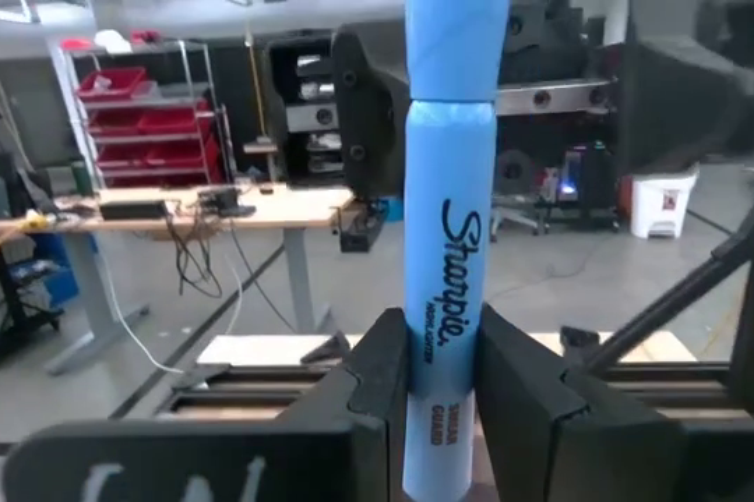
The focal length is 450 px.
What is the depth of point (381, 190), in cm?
16.6
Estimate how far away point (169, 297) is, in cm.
298.6
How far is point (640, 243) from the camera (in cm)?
344.7
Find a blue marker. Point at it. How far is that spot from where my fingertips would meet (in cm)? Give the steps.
Where the fingertips would meet: pixel (443, 334), depth ≈ 11.0 cm
Blue marker: pixel (455, 28), depth ≈ 7.2 cm
Ahead = object depth - fingertip depth = 7.2 - 11.0 = -3.8 cm
Right of the fingertips ≈ -0.1 cm
Down from the fingertips ≈ -5.5 cm
Straight-line distance = sqrt(ahead^2 + right^2 + down^2) = sqrt((-3.8)^2 + (-0.1)^2 + (-5.5)^2) = 6.7 cm
